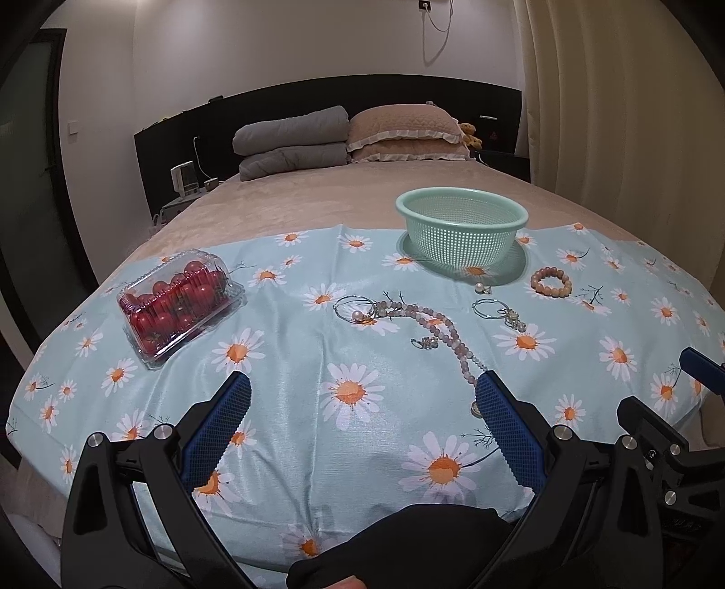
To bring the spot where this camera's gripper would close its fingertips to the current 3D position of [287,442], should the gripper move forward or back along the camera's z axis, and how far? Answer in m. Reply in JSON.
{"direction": "forward", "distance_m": 0.061}

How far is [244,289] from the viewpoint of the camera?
1.213 feet

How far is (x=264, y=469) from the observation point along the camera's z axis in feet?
0.570

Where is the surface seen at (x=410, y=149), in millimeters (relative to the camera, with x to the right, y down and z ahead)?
(274, -814, 1400)

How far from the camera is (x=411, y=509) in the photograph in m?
0.128

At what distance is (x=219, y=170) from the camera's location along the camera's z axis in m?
1.663

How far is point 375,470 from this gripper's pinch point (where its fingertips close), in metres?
0.102

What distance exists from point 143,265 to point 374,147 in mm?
1296

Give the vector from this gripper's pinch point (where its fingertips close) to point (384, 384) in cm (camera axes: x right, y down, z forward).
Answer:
(2.0, 4.1, 9.6)

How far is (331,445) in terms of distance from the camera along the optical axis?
7.43 inches

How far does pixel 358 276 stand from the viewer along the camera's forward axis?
37.4 cm

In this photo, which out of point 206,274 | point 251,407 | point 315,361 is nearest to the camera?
point 251,407

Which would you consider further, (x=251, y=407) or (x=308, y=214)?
(x=308, y=214)

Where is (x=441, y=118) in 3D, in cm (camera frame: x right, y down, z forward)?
(45.4, -101.3, 132.1)

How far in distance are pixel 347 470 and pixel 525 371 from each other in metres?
0.176

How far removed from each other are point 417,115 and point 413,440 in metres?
1.608

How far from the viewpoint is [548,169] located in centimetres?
133.2

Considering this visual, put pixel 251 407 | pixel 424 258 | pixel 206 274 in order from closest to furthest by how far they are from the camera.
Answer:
pixel 251 407, pixel 206 274, pixel 424 258

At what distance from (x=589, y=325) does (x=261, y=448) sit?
372 mm

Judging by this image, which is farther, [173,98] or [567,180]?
[173,98]

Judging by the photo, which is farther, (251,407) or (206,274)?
(206,274)

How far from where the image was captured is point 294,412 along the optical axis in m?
0.210

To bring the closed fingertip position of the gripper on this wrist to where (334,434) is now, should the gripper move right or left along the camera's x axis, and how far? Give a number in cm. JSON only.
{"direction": "left", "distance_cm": 2.1}

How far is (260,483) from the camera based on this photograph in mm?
165

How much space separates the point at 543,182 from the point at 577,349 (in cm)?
169.5

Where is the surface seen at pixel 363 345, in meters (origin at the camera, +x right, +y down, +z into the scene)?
(0.002, 0.048, 0.266)

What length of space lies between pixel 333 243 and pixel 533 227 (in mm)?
415
